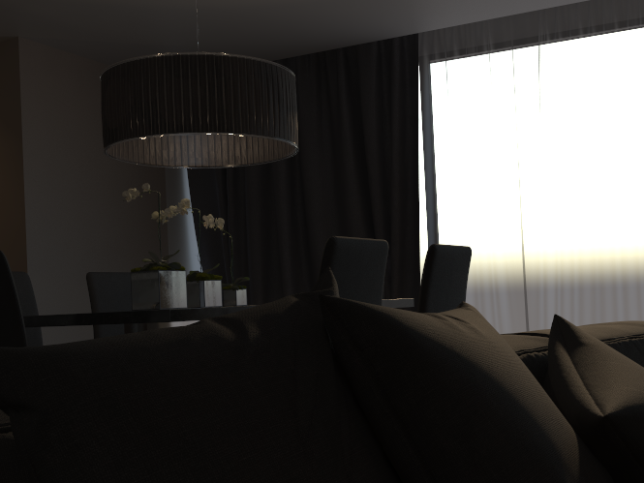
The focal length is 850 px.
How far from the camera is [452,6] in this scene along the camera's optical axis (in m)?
5.14

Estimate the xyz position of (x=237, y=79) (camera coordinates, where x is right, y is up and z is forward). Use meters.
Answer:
(-0.32, 0.61, 3.31)

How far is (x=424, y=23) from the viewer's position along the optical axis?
17.9ft

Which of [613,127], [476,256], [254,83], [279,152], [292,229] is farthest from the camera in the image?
[292,229]

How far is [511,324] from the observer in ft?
18.8

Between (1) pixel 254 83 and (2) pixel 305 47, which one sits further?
(2) pixel 305 47

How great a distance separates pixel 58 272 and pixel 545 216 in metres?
3.19

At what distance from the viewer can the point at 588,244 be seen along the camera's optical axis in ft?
18.0

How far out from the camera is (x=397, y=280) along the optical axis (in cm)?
592

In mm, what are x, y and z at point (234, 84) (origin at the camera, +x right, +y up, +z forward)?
(-327, 594, 3300)

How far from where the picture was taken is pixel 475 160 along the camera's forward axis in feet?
19.2

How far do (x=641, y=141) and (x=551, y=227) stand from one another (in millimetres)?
790

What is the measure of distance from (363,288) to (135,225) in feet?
12.4

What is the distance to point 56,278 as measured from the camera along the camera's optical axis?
5.60 meters

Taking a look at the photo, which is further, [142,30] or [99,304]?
[142,30]

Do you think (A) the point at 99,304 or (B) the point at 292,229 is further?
(B) the point at 292,229

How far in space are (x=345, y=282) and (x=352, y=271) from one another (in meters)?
0.05

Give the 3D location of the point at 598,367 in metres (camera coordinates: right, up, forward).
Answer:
(0.43, -0.20, 1.30)

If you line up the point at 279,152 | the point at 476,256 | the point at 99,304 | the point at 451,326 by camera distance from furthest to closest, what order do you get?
the point at 476,256 → the point at 99,304 → the point at 279,152 → the point at 451,326

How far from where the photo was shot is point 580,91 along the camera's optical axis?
217 inches

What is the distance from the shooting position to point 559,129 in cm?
559

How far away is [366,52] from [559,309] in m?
2.23

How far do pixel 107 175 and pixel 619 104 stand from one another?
349 cm
